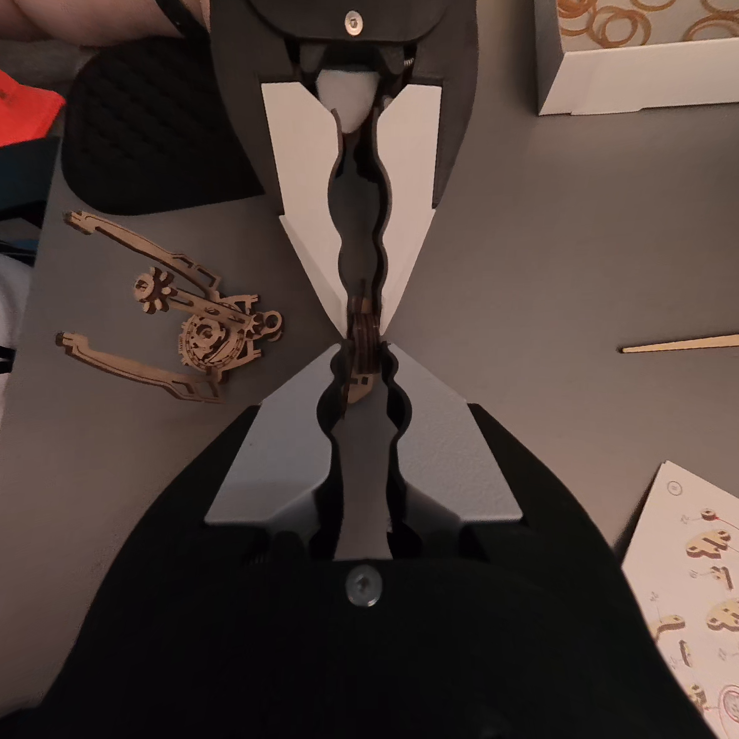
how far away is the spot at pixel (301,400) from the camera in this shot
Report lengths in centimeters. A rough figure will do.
About 10 centimeters from the camera.
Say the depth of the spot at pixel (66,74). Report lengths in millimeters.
Roughly 1256 millimeters from the viewpoint.
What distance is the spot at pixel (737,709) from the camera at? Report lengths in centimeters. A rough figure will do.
It's about 12 centimeters away.
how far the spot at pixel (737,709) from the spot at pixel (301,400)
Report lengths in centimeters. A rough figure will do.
They're about 21 centimeters apart.
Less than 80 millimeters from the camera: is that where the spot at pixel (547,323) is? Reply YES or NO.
NO
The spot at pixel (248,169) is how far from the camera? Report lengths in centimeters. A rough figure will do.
About 19 centimeters from the camera.
